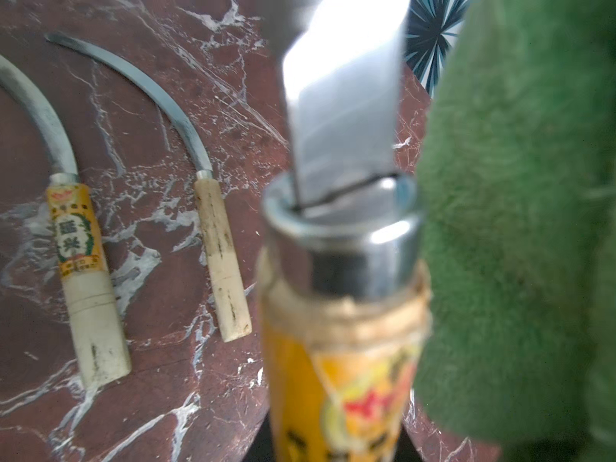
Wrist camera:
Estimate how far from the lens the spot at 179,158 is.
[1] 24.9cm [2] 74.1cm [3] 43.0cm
[1] 24.9cm
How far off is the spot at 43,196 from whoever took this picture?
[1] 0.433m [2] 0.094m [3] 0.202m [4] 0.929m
[3] 0.202m
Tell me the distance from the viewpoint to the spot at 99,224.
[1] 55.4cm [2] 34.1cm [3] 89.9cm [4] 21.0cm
[4] 21.0cm
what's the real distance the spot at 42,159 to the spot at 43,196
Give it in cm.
2.8cm
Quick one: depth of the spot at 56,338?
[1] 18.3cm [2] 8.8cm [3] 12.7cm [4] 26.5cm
[1] 18.3cm
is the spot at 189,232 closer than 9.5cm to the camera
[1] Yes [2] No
[2] No
